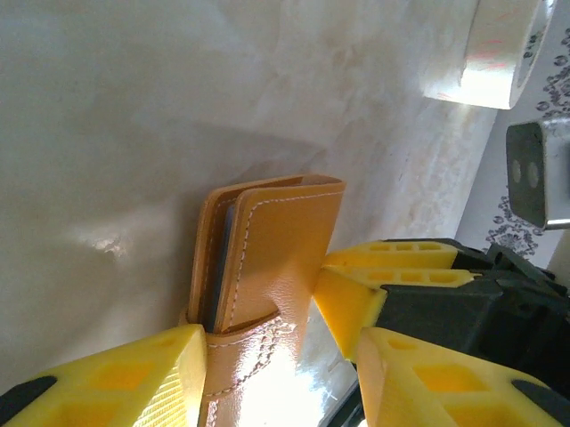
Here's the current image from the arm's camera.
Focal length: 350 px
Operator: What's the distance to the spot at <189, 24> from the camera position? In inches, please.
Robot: ~3.3 in
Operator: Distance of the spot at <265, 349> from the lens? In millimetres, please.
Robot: ~120 mm
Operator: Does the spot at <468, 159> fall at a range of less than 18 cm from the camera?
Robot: no
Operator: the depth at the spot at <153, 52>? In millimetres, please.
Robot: ~80 mm
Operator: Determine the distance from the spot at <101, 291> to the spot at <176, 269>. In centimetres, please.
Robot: ~2.4 cm
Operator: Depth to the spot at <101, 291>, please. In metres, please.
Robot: ~0.091 m
